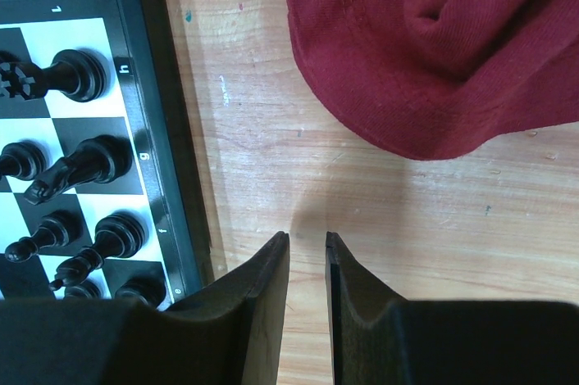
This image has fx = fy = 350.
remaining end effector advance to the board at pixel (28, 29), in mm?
40

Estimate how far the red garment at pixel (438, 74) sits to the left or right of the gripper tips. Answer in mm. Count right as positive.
37

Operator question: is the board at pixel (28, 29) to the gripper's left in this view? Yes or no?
Yes

